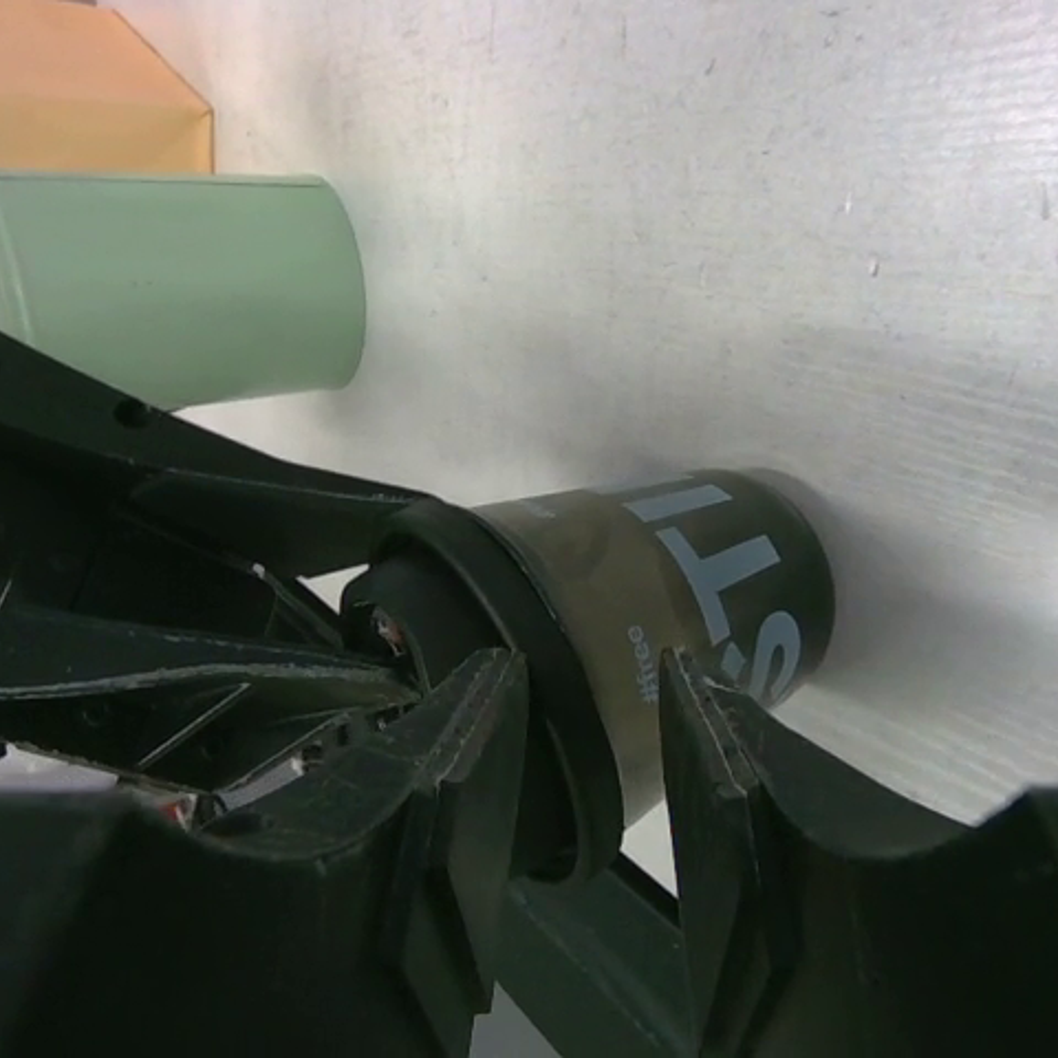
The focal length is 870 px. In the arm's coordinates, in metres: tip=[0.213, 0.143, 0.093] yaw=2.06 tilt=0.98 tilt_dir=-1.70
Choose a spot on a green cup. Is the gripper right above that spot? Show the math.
Green cup: pixel (186, 292)
Where the gripper would land: (892, 515)
Error right in the image ≈ -0.289 m
Error up in the image ≈ 0.032 m
Image right, in the arm's axes = (cos(yaw), sin(yaw)) = (cos(2.06), sin(2.06)) = (-0.470, 0.883)
Image up, in the arm's axes = (-sin(yaw), cos(yaw)) = (-0.883, -0.470)
Move = error right · image right + error up · image up = -0.289 · (-0.470, 0.883) + 0.032 · (-0.883, -0.470) = (0.108, -0.270) m
Target = tip + move = (0.213, 0.143) + (0.108, -0.270) = (0.321, -0.127) m
Length of the move = √(0.108² + (-0.270)²) = 0.291 m
Lined up (within 0.02 m)? 0.291 ≥ 0.02, so no
